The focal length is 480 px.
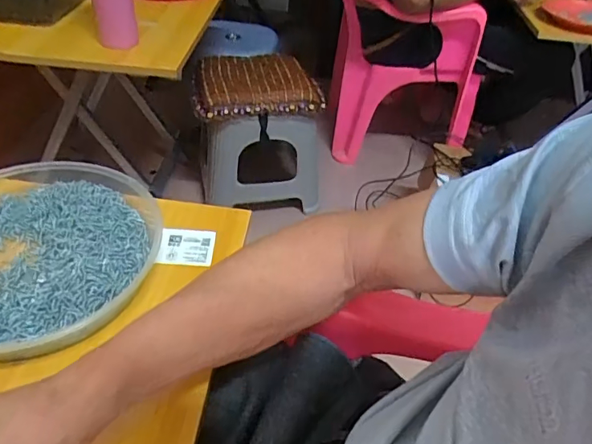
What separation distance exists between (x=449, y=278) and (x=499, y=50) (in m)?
1.176

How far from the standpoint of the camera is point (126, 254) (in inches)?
18.28

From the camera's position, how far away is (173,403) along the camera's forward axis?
373 millimetres

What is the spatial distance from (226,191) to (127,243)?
2.461 feet

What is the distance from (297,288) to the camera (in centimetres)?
36.9

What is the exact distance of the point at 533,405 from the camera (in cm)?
24.4

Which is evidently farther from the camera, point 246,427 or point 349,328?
point 349,328

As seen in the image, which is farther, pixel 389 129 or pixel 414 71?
pixel 389 129

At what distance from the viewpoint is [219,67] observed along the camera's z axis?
1173 mm

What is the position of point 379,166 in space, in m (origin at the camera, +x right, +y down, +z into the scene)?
(0.240, -0.163, 1.396)

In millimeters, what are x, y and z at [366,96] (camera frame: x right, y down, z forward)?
(201, -361, 1372)

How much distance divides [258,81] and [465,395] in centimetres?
91.8

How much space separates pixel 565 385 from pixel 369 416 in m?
0.160

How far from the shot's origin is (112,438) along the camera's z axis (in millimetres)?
351

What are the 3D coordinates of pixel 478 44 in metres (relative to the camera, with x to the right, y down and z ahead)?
(0.476, -0.465, 1.255)

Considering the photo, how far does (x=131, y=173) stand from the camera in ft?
3.837

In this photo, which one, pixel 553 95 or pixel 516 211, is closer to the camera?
pixel 516 211

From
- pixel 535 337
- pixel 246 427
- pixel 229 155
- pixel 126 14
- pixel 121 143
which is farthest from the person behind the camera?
pixel 121 143

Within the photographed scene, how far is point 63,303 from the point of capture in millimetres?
410

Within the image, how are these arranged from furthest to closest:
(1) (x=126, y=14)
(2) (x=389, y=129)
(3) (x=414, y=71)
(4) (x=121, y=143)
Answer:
(2) (x=389, y=129) > (4) (x=121, y=143) > (3) (x=414, y=71) > (1) (x=126, y=14)

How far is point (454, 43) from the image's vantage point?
1253 millimetres

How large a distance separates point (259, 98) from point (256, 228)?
1.174 feet

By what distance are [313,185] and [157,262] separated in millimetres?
857
